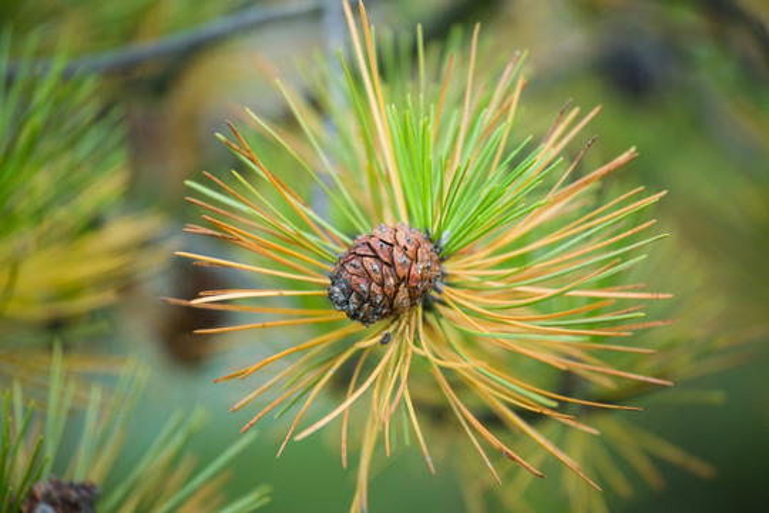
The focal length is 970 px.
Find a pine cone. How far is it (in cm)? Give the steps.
Position in the image: (385, 274)
Endpoints: (333, 305), (432, 244)
Span in pixels = sqrt((432 - 333)^2 + (305 - 244)^2) = 116 px
Real span: about 4.5 cm
Depth = focal length * real span / span in pixels = 970 * 4.5 / 116 = 37.6 cm
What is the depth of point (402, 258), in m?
0.375
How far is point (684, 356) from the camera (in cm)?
50.3
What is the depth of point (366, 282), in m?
0.372
